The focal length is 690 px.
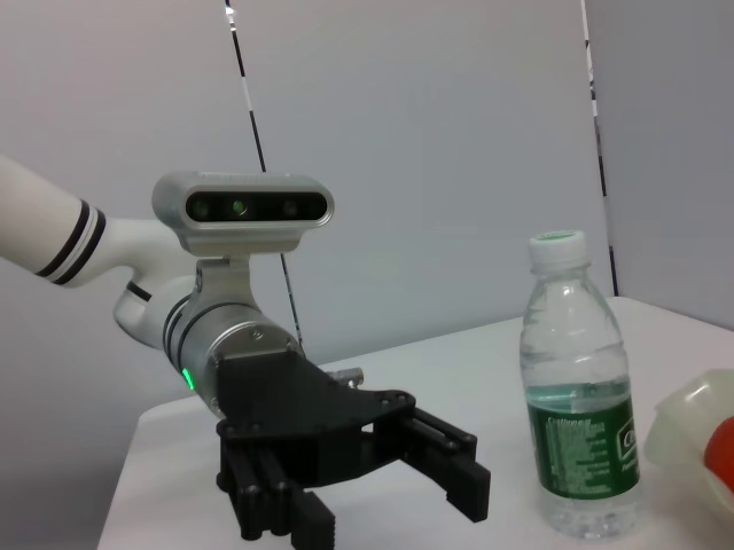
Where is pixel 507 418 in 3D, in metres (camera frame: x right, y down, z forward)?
(0.113, 0.121, 0.591)

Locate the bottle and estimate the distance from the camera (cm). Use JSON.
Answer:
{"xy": [577, 402], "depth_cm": 38.6}

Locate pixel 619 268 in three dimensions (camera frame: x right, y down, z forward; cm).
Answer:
(30.2, -1.0, 86.1)

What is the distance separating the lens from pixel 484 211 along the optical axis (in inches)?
32.80

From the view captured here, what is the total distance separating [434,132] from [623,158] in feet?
0.715

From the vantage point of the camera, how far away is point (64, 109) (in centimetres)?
72.8

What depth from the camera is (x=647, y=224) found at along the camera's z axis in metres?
0.786

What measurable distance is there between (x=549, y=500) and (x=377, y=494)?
137 mm

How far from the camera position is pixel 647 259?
0.803 m

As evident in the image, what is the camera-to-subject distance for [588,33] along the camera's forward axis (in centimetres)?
80.6

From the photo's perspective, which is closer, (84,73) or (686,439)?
(686,439)

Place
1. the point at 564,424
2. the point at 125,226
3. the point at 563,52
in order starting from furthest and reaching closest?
the point at 563,52
the point at 125,226
the point at 564,424

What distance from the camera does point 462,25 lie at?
78.4 centimetres

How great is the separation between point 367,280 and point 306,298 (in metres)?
0.075

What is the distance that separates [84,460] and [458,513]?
0.514m

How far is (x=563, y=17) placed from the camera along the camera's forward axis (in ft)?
2.629

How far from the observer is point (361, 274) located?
0.822 m
